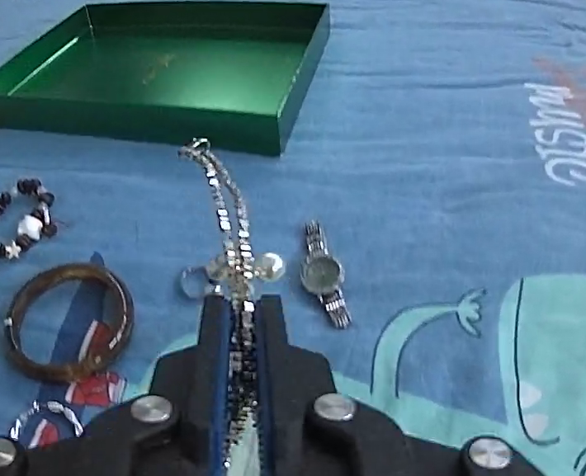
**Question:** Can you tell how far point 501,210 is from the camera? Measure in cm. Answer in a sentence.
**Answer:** Point 501,210 sits about 30.0 cm away.

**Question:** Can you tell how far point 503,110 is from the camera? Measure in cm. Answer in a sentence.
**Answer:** Point 503,110 sits about 38.0 cm away.

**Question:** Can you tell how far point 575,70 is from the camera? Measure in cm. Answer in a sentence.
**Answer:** Point 575,70 sits about 43.0 cm away.

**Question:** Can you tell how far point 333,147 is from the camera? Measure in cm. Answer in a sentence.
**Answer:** Point 333,147 sits about 35.7 cm away.

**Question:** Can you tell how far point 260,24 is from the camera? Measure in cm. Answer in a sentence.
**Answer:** Point 260,24 sits about 49.9 cm away.

